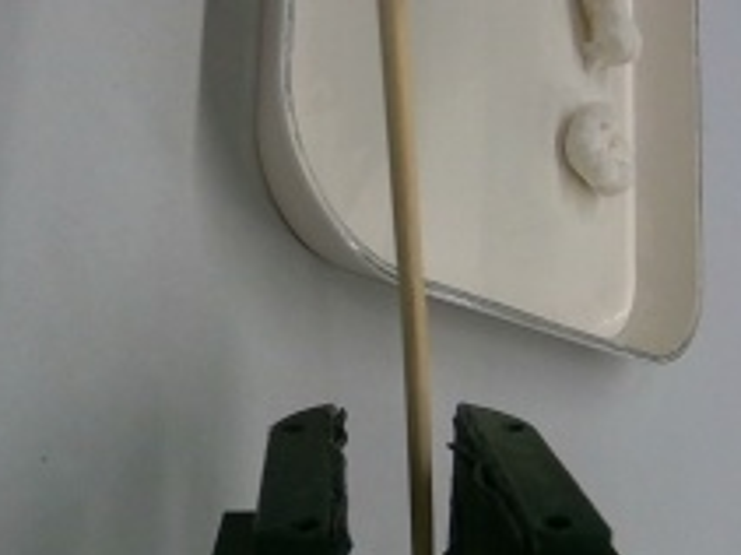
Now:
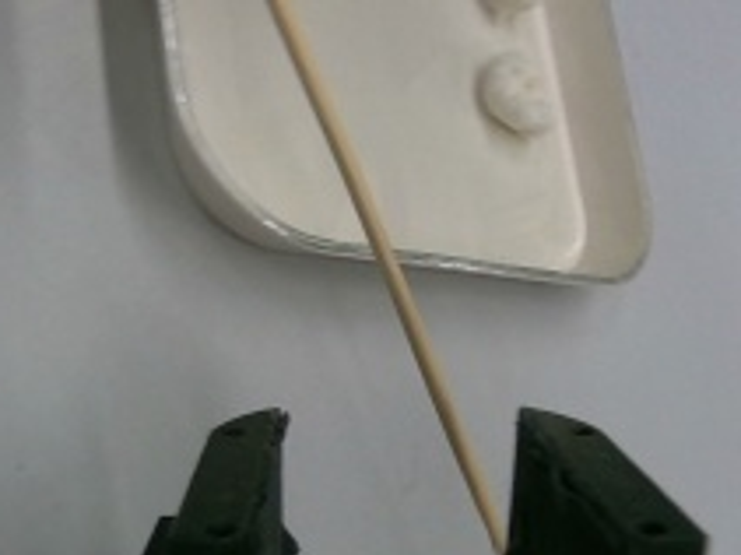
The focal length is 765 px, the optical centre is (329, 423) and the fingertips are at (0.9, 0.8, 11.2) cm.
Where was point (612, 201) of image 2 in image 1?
[665, 277]
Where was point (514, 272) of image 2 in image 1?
[563, 332]
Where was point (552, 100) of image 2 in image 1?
[629, 162]
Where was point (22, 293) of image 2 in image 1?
[79, 268]
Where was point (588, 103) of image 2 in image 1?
[657, 171]
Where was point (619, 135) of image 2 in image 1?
[686, 211]
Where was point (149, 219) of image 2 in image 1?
[220, 208]
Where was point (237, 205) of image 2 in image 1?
[321, 216]
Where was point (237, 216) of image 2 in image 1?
[317, 226]
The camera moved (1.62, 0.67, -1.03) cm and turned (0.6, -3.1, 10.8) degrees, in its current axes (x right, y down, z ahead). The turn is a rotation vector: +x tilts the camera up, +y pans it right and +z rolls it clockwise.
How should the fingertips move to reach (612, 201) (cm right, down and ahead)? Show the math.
Match in image 1: (665, 277)
Lens distortion: small
Corrected for the turn = (665, 277) rotated by (-0.6, 3.1, -10.8) degrees = (681, 216)
Shift in x = 681 − 612 = 69 px
Pixels from centre = 681 − 329 = 352 px
Depth = (focal length × move right − pixels from centre × move ahead) ÷ shift = (765 × 1.62 − 352 × (-1.03)) ÷ 69 = (1239.3 − (-362.56)) ÷ 69 = 1601.86 ÷ 69 = 23.2 cm
Right of the camera = (x − centre x) × depth ÷ focal length = (612 − 329) × 23.2 ÷ 765 = 8.6 cm
Down from the camera = (y − centre y) × depth ÷ focal length = (201 − 423) × 23.2 ÷ 765 = -6.7 cm
Offset = (right, down, depth) − fingertips = (8.6, -6.7, 23.2) − (0.9, 0.8, 11.2) = (7.7, -7.5, 12.0) cm
Is that point where the fingertips would close? no
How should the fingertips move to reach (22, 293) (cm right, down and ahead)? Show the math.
Match in image 1: (79, 268)
Lens distortion: small
Corrected for the turn = (79, 268) rotated by (-0.6, 3.1, -10.8) degrees = (101, 324)
Shift in x = 101 − 22 = 79 px
Pixels from centre = 101 − 329 = -228 px
Depth = (focal length × move right − pixels from centre × move ahead) ÷ shift = (765 × 1.62 − (-228) × (-1.03)) ÷ 79 = (1239.3 − 234.84) ÷ 79 = 1004.46 ÷ 79 = 12.7 cm
Right of the camera = (x − centre x) × depth ÷ focal length = (22 − 329) × 12.7 ÷ 765 = -5.1 cm
Down from the camera = (y − centre y) × depth ÷ focal length = (293 − 423) × 12.7 ÷ 765 = -2.2 cm
Offset = (right, down, depth) − fingertips = (-5.1, -2.2, 12.7) − (0.9, 0.8, 11.2) = (-6.0, -3.0, 1.5) cm
Is that point where the fingertips would close? no
